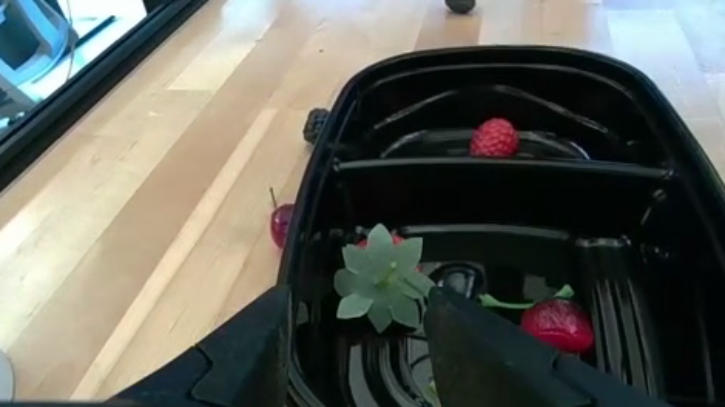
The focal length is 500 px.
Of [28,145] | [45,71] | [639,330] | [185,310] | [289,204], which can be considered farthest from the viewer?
[45,71]

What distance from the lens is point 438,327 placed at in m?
0.097

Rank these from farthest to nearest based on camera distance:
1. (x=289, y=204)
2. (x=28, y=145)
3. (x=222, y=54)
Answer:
1. (x=222, y=54)
2. (x=28, y=145)
3. (x=289, y=204)

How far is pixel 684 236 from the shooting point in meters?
0.198

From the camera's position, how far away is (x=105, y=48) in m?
0.414

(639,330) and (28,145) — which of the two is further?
(28,145)

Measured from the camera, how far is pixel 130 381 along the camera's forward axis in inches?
7.66

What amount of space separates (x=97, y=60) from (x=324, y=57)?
0.188 meters

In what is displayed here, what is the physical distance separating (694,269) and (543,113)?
4.86 inches

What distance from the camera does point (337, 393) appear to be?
185mm

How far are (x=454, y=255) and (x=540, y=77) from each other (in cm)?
11.3

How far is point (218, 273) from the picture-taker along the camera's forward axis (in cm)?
23.7

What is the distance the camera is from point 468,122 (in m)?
0.296

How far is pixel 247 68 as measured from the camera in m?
0.400

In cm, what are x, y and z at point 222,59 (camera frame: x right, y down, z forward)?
(-11.9, -12.2, 41.9)

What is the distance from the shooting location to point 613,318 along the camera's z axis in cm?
20.3

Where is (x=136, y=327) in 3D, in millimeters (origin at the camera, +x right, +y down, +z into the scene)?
(-102, 56, 215)

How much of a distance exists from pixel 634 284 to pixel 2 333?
282 millimetres

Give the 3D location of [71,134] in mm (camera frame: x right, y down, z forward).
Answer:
(-212, -50, 346)

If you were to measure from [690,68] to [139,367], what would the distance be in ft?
1.215

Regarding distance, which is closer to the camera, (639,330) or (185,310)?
(639,330)

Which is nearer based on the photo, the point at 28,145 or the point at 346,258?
the point at 346,258

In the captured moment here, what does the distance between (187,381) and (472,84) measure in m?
0.257
